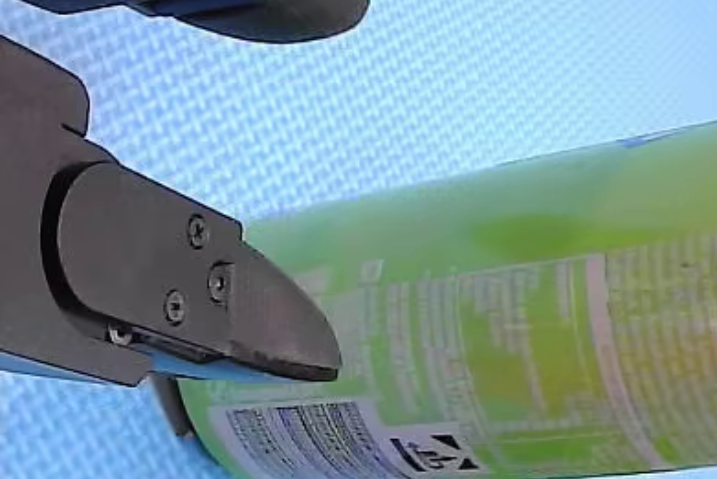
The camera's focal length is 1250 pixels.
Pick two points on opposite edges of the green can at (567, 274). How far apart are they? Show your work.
True size ≈ 5.4 cm
Opposite edges: (548, 154), (600, 476)
Apparent size = √((600 − 548)² + (476 − 154)²) = 326 px
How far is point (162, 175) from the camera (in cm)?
23.5
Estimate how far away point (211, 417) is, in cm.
21.9
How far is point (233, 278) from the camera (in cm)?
13.7
